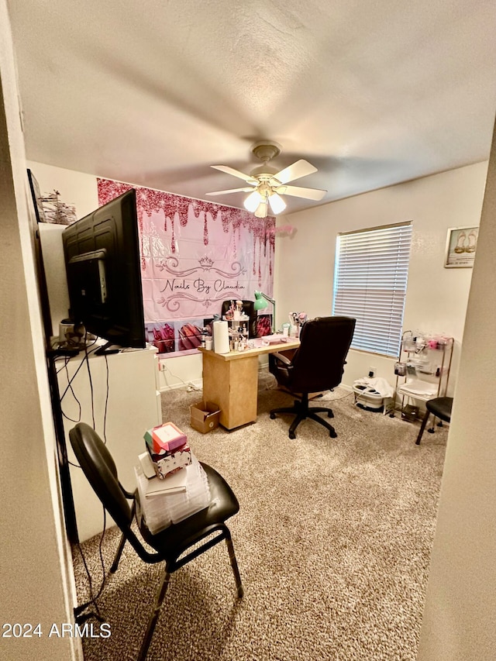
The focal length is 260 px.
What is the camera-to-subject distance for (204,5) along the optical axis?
1.07 meters

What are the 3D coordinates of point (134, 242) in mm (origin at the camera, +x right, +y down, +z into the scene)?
(-438, -341, 1000)

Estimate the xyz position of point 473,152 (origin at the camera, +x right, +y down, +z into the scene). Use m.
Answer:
(1.86, -1.48, 2.14)

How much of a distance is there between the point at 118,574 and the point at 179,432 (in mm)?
839

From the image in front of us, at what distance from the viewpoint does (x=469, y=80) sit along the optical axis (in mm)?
1406

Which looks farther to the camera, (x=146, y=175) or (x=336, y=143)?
(x=146, y=175)

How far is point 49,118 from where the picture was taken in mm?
1734

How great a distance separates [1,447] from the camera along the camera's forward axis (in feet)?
1.64

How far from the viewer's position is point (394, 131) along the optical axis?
1.88 metres

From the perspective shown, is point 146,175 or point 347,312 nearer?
point 146,175

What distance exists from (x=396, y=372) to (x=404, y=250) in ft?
4.48

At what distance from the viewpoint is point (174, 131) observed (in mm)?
1896

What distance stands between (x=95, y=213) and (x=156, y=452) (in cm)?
108

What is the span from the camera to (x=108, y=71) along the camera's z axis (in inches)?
54.2

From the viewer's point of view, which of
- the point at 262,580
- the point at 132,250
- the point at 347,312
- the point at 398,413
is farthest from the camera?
the point at 347,312

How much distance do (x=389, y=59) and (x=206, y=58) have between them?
0.92 m

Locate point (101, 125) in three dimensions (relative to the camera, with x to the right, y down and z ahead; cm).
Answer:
(-103, -145, 182)

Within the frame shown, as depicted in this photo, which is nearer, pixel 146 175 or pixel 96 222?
pixel 96 222

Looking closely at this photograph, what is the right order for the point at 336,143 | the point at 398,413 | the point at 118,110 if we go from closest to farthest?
the point at 118,110
the point at 336,143
the point at 398,413

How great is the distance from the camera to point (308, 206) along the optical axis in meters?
3.70

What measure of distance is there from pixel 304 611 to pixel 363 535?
55cm

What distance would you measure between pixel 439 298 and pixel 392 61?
212 centimetres

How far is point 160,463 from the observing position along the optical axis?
39.3 inches
